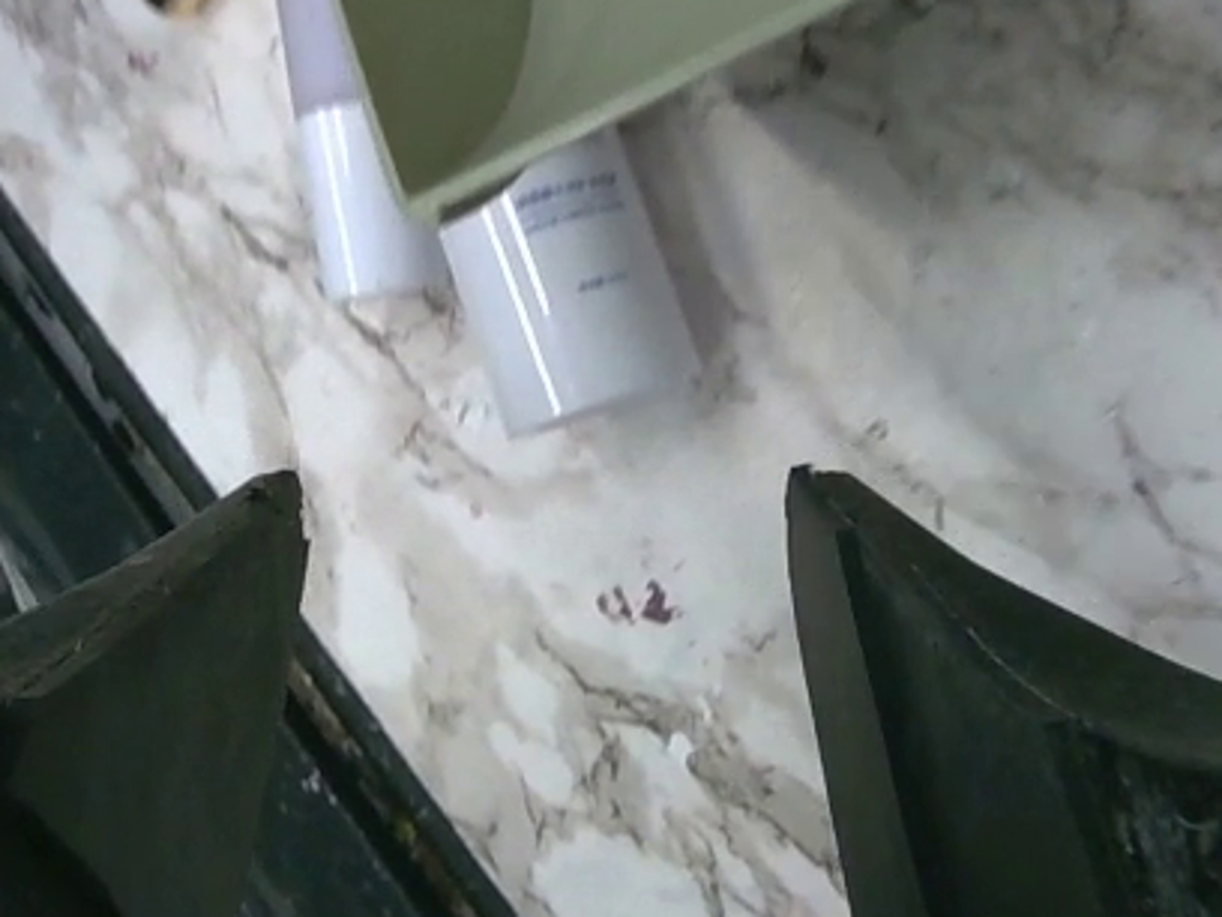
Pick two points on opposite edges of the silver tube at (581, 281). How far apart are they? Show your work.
True size ≈ 4.3 cm
Edges: (469, 323), (660, 252)
Size in the image = √((660 − 469)² + (323 − 252)²) = 204 px
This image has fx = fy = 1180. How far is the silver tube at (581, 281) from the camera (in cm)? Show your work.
Depth = focal length × true size / size in the image = 1180 × 4.3 / 204 = 24.9 cm
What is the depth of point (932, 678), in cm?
9.1
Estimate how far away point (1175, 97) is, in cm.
20.9
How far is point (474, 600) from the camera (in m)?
0.301
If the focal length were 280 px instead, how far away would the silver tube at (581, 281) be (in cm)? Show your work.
Depth = focal length × true size / size in the image = 280 × 4.3 / 204 = 5.9 cm
